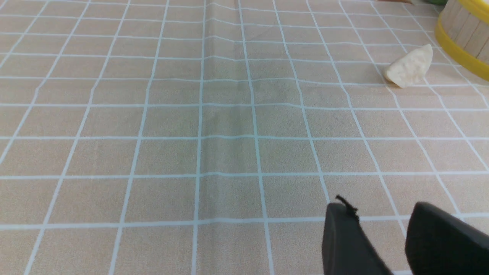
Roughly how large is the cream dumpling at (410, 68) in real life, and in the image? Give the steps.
True size ≈ 5.4 cm
Opposite edges: (390, 81), (432, 56)
Size in pixels = sqrt((432 - 390)^2 + (81 - 56)^2) = 49 px
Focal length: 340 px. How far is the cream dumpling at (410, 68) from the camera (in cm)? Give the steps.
Distance from the camera = focal length * true size / size in pixels = 340 * 5.4 / 49 = 37.5 cm
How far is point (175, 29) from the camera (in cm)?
40.5
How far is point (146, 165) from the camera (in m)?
0.261
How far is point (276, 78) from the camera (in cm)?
35.1
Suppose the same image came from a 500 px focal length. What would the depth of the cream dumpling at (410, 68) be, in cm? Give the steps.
Distance from the camera = focal length * true size / size in pixels = 500 * 5.4 / 49 = 55.1 cm
